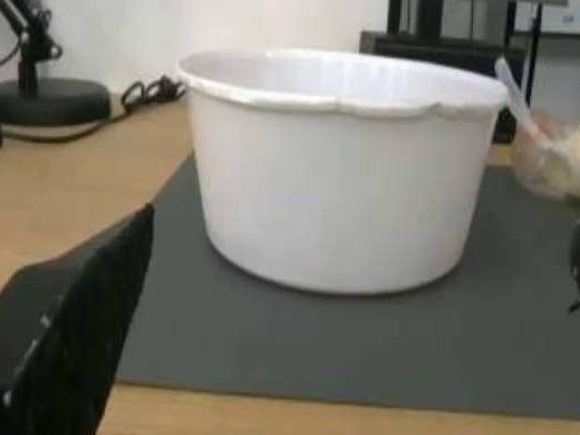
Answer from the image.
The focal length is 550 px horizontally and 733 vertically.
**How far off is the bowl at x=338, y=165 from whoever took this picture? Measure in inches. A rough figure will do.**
Around 12in

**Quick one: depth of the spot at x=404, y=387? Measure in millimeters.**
Around 275mm

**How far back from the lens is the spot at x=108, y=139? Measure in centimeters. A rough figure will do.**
Around 64cm

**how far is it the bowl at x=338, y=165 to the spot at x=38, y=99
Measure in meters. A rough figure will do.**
Around 0.51m

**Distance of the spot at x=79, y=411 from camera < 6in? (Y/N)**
Y

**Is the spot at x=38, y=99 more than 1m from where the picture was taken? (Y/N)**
N

